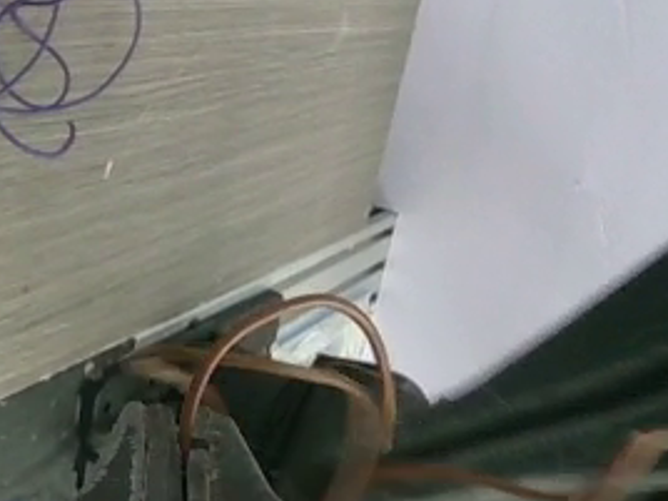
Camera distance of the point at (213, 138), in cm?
50.5 centimetres

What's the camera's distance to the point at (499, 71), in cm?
74.4 centimetres

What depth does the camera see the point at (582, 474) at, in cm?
19.3 centimetres

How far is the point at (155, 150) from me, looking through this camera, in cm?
46.1 centimetres

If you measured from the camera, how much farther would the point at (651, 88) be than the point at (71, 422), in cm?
24.4 centimetres

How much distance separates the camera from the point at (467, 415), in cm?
20.2 centimetres

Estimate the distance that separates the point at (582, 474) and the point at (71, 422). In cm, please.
32.6 centimetres

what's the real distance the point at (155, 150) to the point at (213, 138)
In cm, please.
5.0 centimetres

